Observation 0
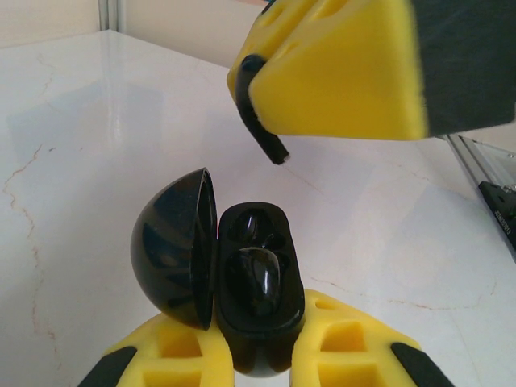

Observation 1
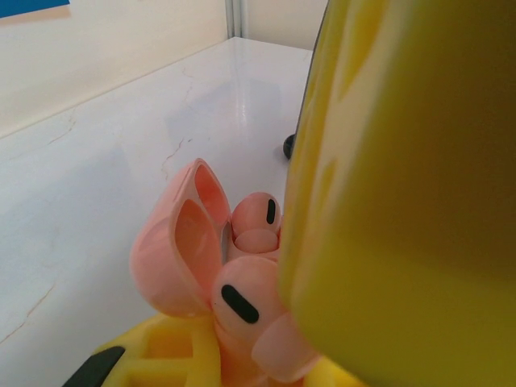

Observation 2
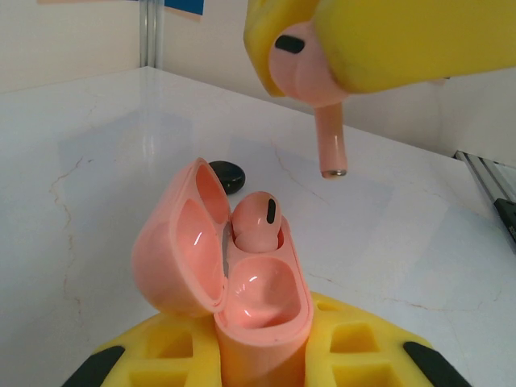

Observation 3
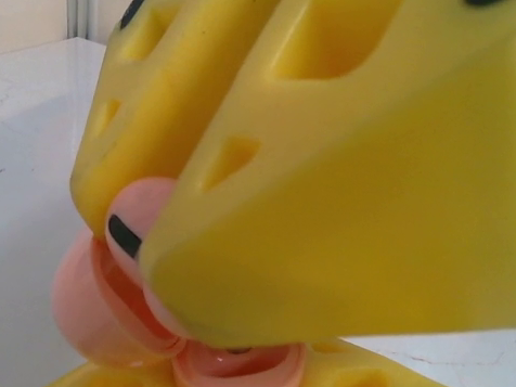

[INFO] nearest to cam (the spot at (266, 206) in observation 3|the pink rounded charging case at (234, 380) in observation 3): the spot at (266, 206) in observation 3
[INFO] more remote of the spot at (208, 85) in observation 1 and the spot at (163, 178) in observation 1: the spot at (208, 85) in observation 1
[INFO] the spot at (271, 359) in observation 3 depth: 6.6 cm
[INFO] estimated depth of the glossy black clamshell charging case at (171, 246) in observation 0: 6.5 cm
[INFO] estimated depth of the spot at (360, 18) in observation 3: 3.8 cm
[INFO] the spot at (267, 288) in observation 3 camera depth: 3.7 cm
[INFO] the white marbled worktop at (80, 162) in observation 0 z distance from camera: 29.6 cm
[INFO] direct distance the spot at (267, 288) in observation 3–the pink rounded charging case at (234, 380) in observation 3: 3.2 cm
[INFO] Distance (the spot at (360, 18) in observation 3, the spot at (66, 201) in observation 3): 34.5 cm
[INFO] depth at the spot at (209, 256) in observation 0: 8.0 cm
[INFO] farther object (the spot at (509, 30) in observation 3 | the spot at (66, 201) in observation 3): the spot at (66, 201) in observation 3
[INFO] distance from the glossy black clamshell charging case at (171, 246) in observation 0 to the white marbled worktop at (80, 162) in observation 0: 27.8 cm
